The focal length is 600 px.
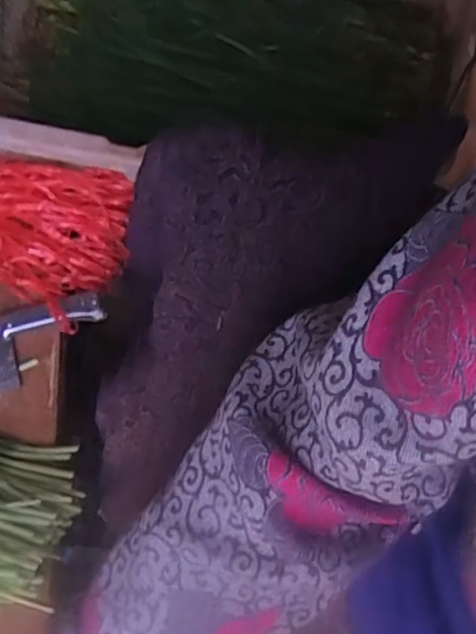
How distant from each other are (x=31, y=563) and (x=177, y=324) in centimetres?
28.5

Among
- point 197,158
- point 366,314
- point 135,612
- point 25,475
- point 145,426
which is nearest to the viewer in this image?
point 366,314

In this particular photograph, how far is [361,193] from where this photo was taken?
42.4 cm

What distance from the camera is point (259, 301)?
0.41 m

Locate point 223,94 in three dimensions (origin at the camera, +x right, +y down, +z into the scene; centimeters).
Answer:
(-1.2, -28.5, 83.7)

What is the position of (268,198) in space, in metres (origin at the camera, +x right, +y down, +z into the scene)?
(0.024, -0.078, 0.422)

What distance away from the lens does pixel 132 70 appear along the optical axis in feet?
3.01

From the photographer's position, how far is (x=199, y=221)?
417 millimetres

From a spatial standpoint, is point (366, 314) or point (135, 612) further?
point (135, 612)

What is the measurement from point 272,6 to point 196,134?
52.8cm

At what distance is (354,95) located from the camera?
832 mm

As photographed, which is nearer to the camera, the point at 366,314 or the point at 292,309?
the point at 366,314

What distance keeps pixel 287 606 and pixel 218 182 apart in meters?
0.28

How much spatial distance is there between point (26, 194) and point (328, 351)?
528 mm

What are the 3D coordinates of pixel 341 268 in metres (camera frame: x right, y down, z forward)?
(0.073, -0.031, 0.416)

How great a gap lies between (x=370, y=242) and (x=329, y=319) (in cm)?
14.5

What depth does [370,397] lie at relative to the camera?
23.4 cm

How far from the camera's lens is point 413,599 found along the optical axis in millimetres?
332

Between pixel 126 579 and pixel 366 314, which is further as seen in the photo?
pixel 126 579

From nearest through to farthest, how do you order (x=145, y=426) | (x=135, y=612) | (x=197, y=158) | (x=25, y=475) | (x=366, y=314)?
(x=366, y=314), (x=135, y=612), (x=145, y=426), (x=197, y=158), (x=25, y=475)

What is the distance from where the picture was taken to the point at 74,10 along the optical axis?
98.9cm

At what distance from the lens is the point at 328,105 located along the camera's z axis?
83.2 cm

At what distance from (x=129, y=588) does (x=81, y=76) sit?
0.83 meters
